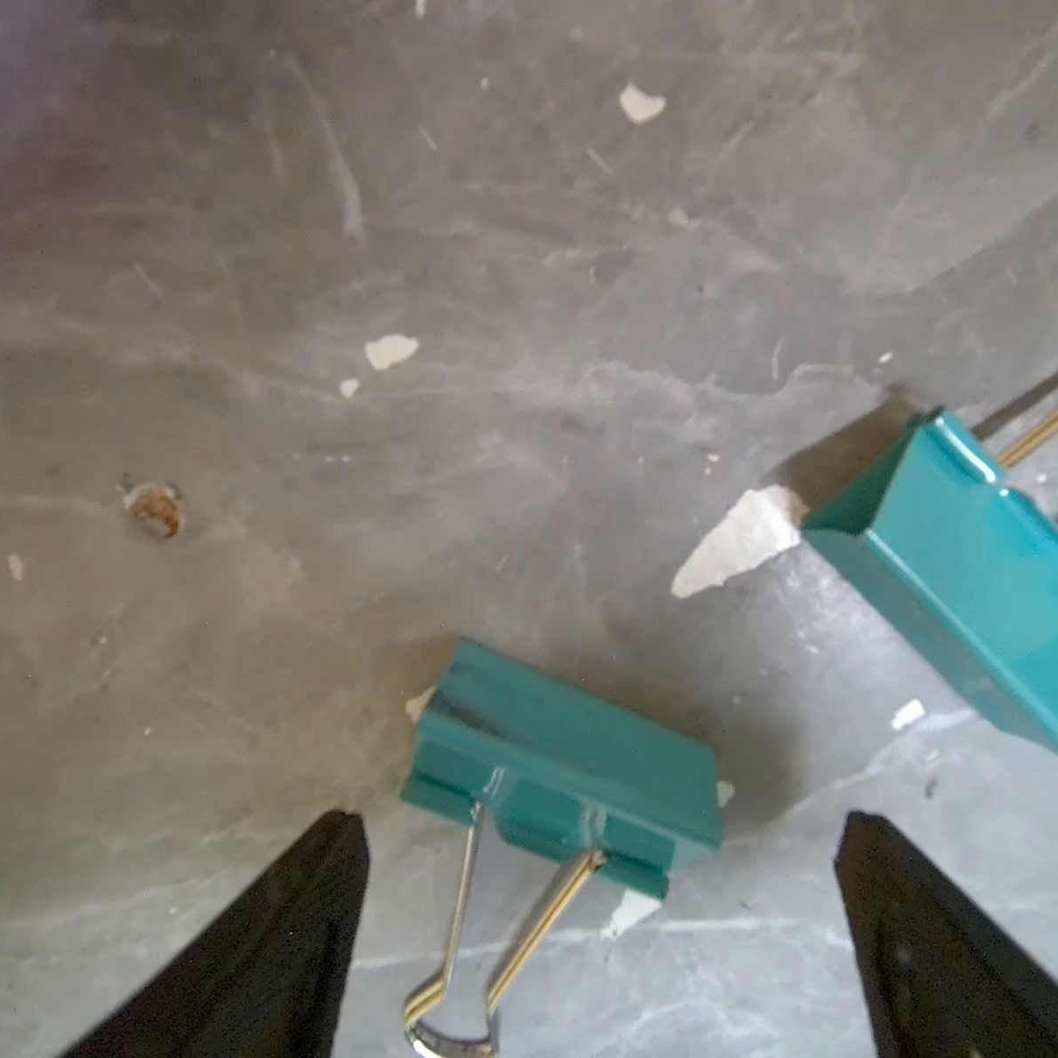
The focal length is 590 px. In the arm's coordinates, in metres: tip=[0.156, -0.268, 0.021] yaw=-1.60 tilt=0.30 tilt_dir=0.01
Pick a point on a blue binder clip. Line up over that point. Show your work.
Blue binder clip: at (943, 545)
Going straight down, the gripper lands at: (591, 824)
Gap right in the picture ≈ 0.053 m
Gap up in the picture ≈ 0.047 m
Picture right, in the arm's axes = (cos(yaw), sin(yaw)) = (cos(-1.60), sin(-1.60)) = (-0.029, -1.000)
Picture up, in the arm's axes = (-sin(yaw), cos(yaw)) = (1.000, -0.029)
Move = gap right × picture right + gap up × picture up = 0.053 × (-0.029, -1.000) + 0.047 × (1.000, -0.029) = (0.045, -0.054) m
Target = tip + move = (0.156, -0.268) + (0.045, -0.054) = (0.201, -0.322) m
Distance to move = √(0.045² + (-0.054)²) = 0.070 m
Lined up already (within 0.02 m)? 0.070 ≥ 0.02, so no
